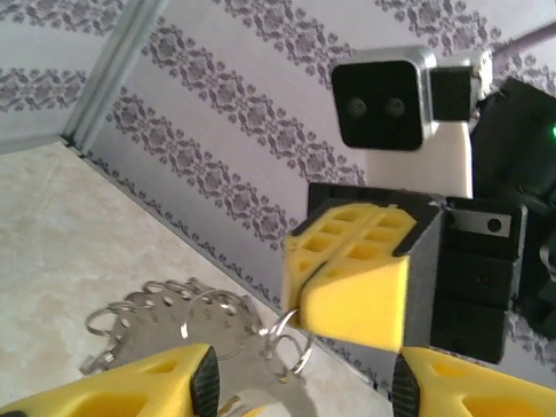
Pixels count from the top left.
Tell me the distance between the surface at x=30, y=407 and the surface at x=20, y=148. around 68.6 cm
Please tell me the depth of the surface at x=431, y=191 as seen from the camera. around 21.1 cm
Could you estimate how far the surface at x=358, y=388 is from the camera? around 66.0 cm
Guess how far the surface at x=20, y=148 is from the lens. around 65.8 cm
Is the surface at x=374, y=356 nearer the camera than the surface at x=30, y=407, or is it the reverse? the surface at x=30, y=407
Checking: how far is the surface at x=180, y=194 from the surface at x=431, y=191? around 62.2 cm
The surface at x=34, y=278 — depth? around 48.7 cm
